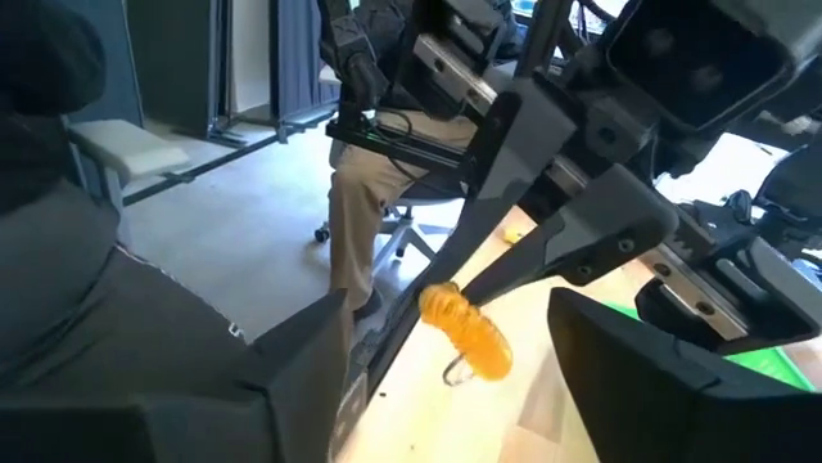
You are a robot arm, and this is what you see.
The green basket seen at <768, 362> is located 14.5 in from the end effector's fingertips.
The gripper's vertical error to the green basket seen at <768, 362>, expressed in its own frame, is 6.4 in down.
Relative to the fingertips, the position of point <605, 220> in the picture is higher.
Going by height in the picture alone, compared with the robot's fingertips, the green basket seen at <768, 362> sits lower.
